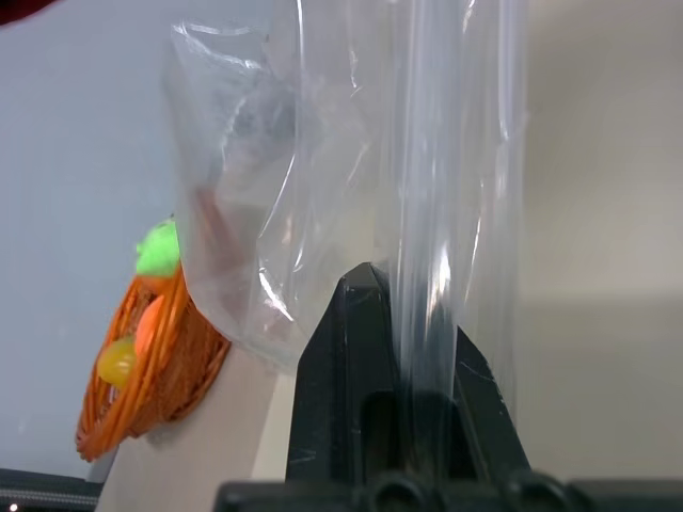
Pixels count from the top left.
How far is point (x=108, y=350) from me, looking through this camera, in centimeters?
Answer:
40.3 centimeters
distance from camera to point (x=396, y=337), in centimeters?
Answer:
6.8 centimeters
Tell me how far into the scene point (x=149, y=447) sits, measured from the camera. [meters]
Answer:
0.385 meters
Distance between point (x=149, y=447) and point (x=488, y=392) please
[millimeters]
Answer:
408 millimeters
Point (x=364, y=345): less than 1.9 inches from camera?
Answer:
no
